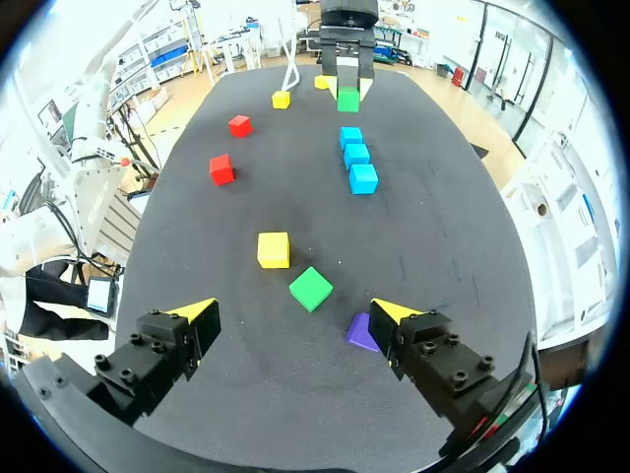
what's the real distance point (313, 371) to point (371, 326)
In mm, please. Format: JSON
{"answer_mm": 122}
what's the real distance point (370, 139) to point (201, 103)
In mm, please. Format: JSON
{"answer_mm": 460}
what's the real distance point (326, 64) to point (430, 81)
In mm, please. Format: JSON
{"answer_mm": 3971}
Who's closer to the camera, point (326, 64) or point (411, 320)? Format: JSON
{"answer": "point (411, 320)"}
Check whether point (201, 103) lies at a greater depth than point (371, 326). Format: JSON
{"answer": true}
